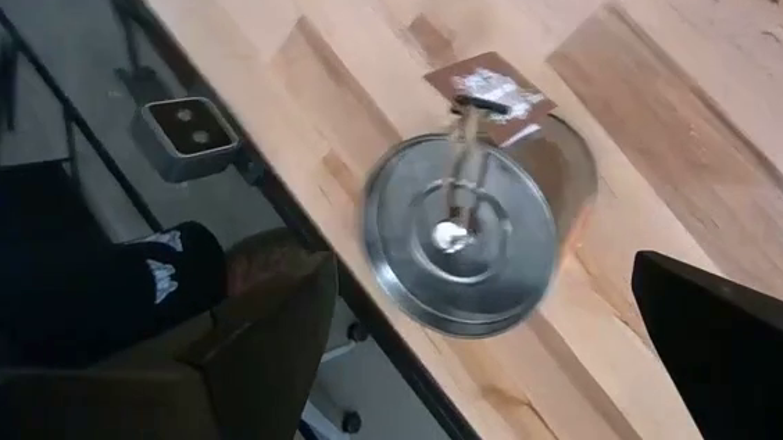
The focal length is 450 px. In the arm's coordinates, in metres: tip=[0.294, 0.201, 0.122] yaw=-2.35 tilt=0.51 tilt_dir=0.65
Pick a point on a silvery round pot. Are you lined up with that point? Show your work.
Silvery round pot: pixel (469, 231)
Spot straight below the gripper: (550, 217)
Gap right in the picture ≈ -0.028 m
Gap up in the picture ≈ -0.009 m
Picture right, in the arm's axes = (cos(yaw), sin(yaw)) = (cos(-2.35), sin(-2.35)) = (-0.703, -0.711)
Picture up, in the arm's axes = (-sin(yaw), cos(yaw)) = (0.711, -0.703)
Move = gap right × picture right + gap up × picture up = -0.028 × (-0.703, -0.711) + (-0.009) × (0.711, -0.703) = (0.013, 0.026) m
New position = tip + move = (0.294, 0.201) + (0.013, 0.026) = (0.307, 0.227) m
Distance to move = √(0.013² + 0.026²) = 0.029 m
Lined up (within 0.02 m)? 0.029 ≥ 0.02, so no
